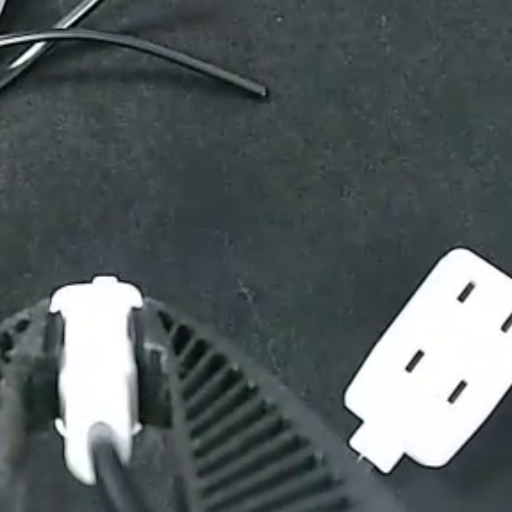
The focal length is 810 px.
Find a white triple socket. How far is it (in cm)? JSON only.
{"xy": [452, 357], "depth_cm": 19.2}
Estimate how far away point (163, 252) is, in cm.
23.5
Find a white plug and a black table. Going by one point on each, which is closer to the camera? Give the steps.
White plug: at (100, 386), depth: about 12.0 cm
Black table: at (511, 16), depth: about 24.7 cm
Compare the depths: 12.0 < 24.7
Closer to the camera: white plug
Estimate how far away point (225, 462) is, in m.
0.10
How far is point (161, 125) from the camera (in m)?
0.25
